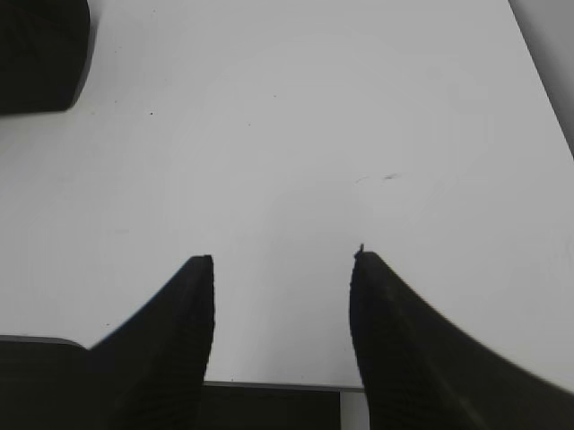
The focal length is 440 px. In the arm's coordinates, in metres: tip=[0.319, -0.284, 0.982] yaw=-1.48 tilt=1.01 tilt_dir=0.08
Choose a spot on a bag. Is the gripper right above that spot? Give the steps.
Bag: pixel (40, 54)
Where the gripper would land: (276, 411)
Offset right in the image ~ -0.220 m
Offset up in the image ~ 0.302 m
Image right, in the arm's axes = (cos(yaw), sin(yaw)) = (cos(-1.48), sin(-1.48)) = (0.091, -0.996)
Image up, in the arm's axes = (-sin(yaw), cos(yaw)) = (0.996, 0.091)
Move = offset right * image right + offset up * image up = -0.220 * (0.091, -0.996) + 0.302 * (0.996, 0.091) = (0.281, 0.247) m
Goal = tip + move = (0.319, -0.284) + (0.281, 0.247) = (0.600, -0.037) m
Distance to move = sqrt(0.281**2 + 0.247**2) = 0.374 m
Lined up (within 0.02 m)? 0.374 >= 0.02, so no
